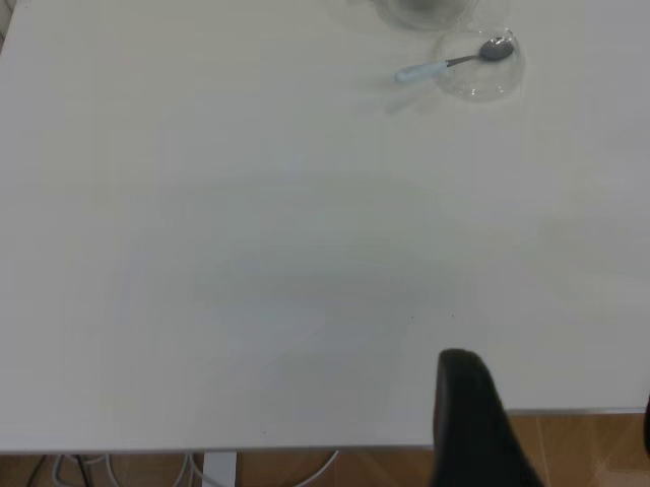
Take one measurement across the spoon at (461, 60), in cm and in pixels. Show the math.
Physical size ≈ 11.9 cm
Opposite edges: (398, 81), (511, 44)
Apparent size = √((511 − 398)² + (81 − 44)²) = 119 px
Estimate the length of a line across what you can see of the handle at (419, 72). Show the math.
Physical size ≈ 5.0 cm
Opposite edges: (395, 77), (447, 67)
Apparent size = √((447 − 395)² + (77 − 67)²) = 53 px
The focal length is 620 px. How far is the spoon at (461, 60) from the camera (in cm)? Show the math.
Distance = focal length × physical size / apparent size = 620 × 11.9 / 119 = 62.0 cm
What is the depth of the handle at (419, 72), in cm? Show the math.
Distance = focal length × physical size / apparent size = 620 × 5.0 / 53 = 58.5 cm
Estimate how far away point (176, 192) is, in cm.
54.0
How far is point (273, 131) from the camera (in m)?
0.569
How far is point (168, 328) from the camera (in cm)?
48.7
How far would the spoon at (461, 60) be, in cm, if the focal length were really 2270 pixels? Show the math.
Distance = focal length × physical size / apparent size = 2270 × 11.9 / 119 = 227.0 cm
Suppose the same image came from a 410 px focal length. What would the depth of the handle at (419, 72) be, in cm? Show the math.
Distance = focal length × physical size / apparent size = 410 × 5.0 / 53 = 38.7 cm
